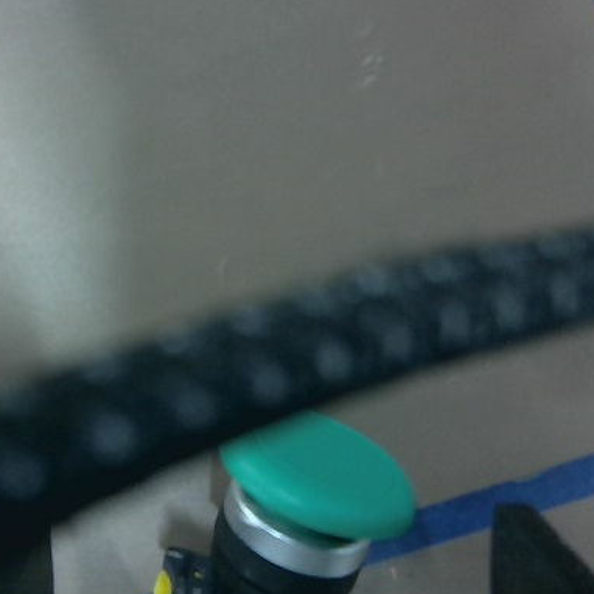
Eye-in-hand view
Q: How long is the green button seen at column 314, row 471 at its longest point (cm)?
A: 3.6 centimeters
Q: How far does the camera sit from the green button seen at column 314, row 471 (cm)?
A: 13.8 centimeters
